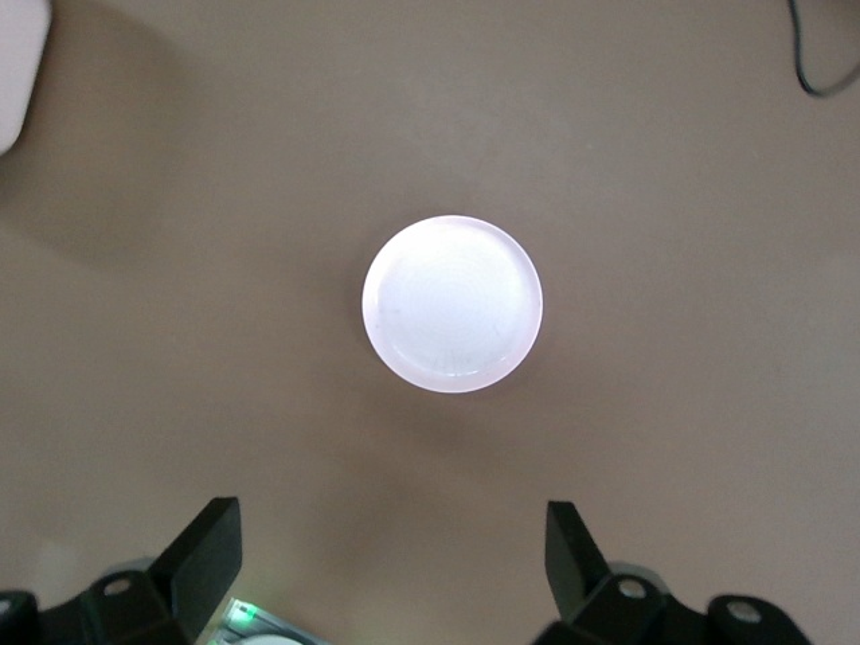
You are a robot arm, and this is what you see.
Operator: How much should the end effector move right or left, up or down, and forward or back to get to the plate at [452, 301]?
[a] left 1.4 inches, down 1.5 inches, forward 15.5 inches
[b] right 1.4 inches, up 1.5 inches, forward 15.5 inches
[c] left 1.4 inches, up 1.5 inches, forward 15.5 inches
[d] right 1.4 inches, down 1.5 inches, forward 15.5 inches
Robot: b
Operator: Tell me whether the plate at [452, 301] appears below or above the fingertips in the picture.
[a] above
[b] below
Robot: a
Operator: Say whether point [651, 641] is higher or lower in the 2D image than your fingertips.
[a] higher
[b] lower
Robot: b
